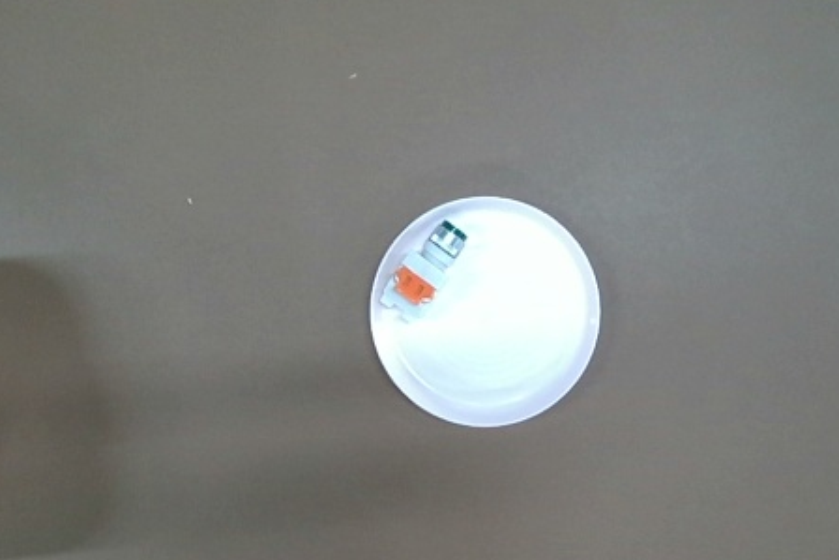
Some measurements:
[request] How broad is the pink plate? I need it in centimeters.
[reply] 18.6 centimeters.
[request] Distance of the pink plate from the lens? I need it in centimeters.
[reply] 60.3 centimeters.
